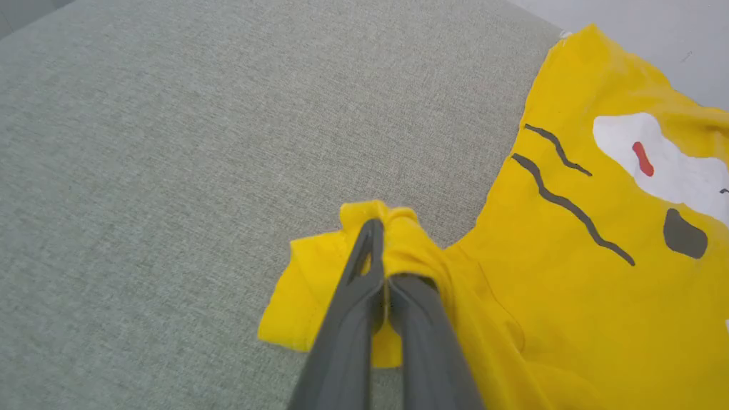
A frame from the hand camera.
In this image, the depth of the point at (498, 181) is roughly 182 mm.
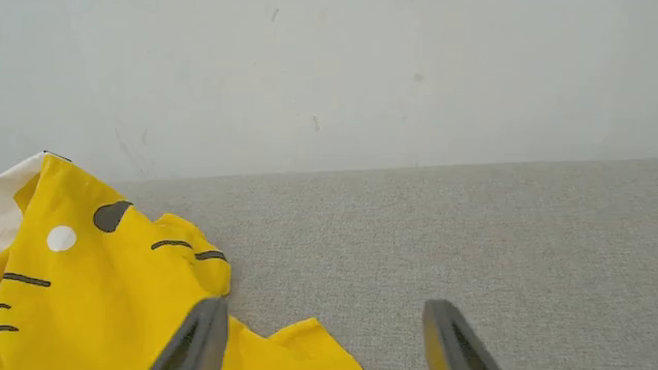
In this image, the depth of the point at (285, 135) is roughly 663 mm.
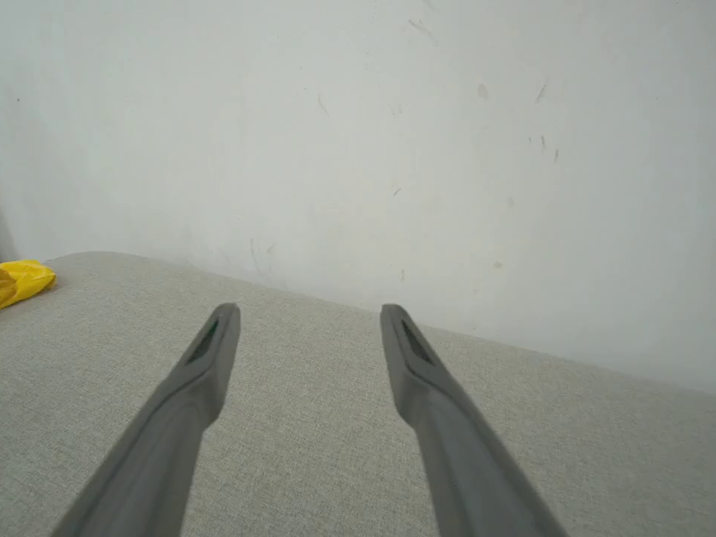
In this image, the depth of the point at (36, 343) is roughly 326 mm.
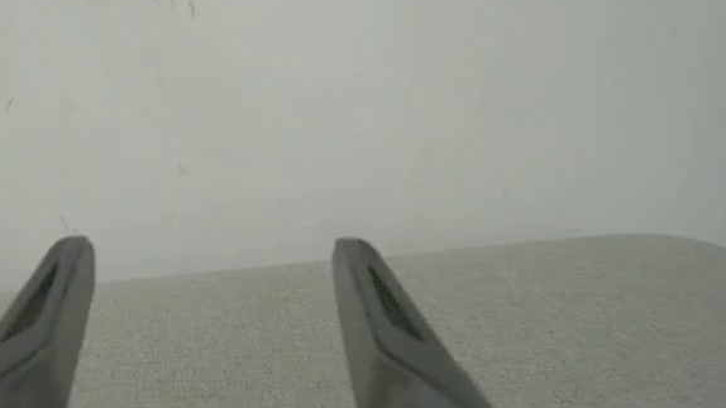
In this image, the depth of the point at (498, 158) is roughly 665 mm.
